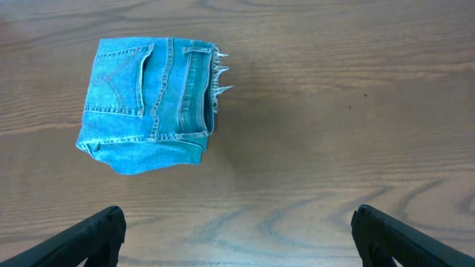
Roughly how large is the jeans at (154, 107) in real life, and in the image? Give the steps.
True size ≈ 23.9 cm
Edges: (141, 172), (169, 38)
Apparent size = √((169 − 141)² + (172 − 38)²) = 137 px
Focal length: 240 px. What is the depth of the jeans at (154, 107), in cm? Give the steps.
Depth = focal length × true size ÷ apparent size = 240 × 23.9 ÷ 137 = 41.9 cm
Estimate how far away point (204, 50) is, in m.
0.40
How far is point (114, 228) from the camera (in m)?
0.09
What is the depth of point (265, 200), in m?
0.39
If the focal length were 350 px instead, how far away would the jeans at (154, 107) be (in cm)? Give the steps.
Depth = focal length × true size ÷ apparent size = 350 × 23.9 ÷ 137 = 61.1 cm
